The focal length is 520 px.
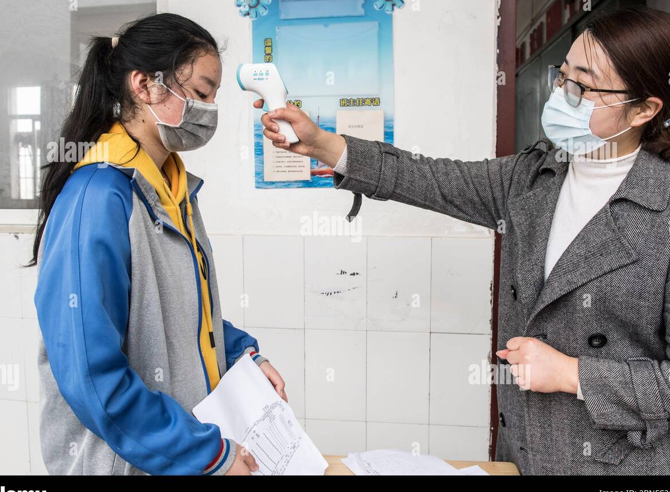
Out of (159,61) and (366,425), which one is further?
(366,425)

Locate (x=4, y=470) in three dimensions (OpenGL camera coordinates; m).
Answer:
(-1.57, -1.07, -2.46)

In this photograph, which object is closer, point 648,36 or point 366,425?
point 648,36

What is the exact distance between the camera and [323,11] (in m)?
2.09

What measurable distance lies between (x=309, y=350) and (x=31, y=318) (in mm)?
1300

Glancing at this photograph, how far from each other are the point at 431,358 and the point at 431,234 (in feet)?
1.67

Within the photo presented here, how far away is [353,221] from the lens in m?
2.14

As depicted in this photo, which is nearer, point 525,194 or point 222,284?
point 525,194

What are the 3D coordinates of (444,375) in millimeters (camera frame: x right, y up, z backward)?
(450, -531, -2138)

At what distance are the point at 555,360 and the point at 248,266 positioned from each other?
1.44 m

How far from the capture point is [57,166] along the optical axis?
1.11 meters

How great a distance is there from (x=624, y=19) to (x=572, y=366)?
71 centimetres

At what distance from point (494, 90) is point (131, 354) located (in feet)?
5.49

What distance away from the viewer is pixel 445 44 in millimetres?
2056

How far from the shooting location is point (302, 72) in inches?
84.0

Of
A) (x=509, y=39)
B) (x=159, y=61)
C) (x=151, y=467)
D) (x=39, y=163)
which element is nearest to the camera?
(x=151, y=467)

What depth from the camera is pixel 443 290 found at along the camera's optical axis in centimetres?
212

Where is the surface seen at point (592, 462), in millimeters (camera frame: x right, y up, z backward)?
(531, -446, -1076)

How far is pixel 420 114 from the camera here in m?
2.09

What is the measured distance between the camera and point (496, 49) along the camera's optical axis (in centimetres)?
205

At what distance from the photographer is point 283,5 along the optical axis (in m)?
2.10

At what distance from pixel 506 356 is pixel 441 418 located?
1.18 meters

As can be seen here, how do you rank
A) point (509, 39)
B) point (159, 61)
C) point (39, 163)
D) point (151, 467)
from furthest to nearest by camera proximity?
point (39, 163) → point (509, 39) → point (159, 61) → point (151, 467)
